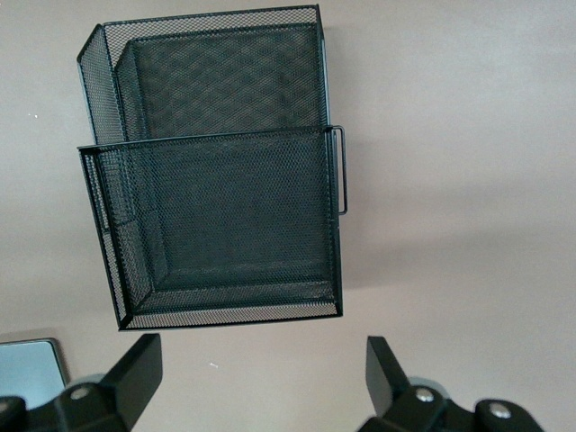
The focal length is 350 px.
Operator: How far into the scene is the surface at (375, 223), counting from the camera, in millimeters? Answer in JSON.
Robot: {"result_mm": 501}
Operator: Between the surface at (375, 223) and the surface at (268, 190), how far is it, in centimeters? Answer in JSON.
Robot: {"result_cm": 16.1}
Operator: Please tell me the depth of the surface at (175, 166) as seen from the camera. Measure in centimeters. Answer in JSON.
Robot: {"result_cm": 48.2}
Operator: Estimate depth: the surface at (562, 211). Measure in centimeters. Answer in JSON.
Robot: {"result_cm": 49.2}
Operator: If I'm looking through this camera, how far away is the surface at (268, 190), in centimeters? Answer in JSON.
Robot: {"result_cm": 48.8}
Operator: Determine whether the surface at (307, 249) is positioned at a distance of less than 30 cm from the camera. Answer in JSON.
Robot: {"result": false}
